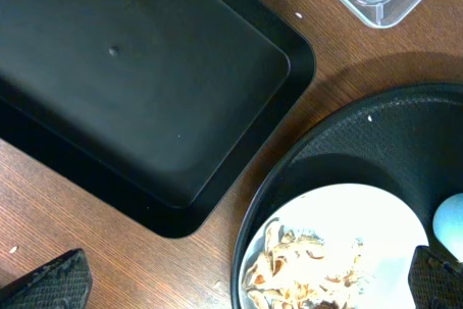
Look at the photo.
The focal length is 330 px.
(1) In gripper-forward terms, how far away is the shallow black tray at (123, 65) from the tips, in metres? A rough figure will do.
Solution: About 0.20 m, forward only.
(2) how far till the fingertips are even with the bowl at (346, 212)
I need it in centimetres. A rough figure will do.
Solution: Close to 18 cm.
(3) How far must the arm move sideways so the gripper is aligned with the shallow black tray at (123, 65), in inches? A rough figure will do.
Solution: Maybe 4 in left.
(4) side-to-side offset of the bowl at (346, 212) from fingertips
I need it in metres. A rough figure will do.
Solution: 0.09 m right, roughly.
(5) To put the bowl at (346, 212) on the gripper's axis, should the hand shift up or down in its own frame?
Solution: Go down.
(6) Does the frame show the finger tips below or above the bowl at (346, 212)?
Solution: In the frame, the finger tips are below the bowl at (346, 212).
